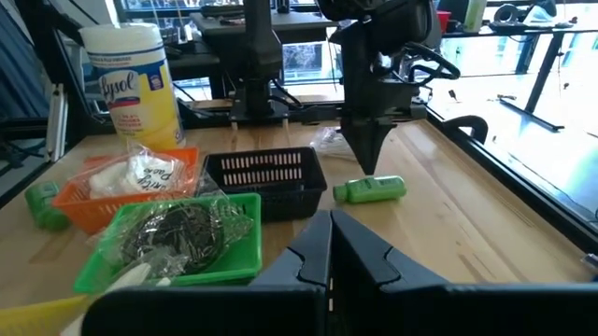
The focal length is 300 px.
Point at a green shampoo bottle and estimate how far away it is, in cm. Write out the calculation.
Position in the image: (370, 189)
Opposite edges: (334, 193), (403, 185)
Size in pixels = sqrt((403 - 334)^2 + (193 - 185)^2) = 69 px
Physical size ≈ 9.5 cm
Depth = focal length * physical size / size in pixels = 300 * 9.5 / 69 = 41.3 cm
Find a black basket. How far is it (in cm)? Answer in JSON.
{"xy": [277, 173], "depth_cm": 45.2}
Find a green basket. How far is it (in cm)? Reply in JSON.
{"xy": [239, 255], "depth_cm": 32.5}
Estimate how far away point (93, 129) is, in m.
0.613
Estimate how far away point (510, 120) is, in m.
2.775
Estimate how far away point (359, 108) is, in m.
0.415
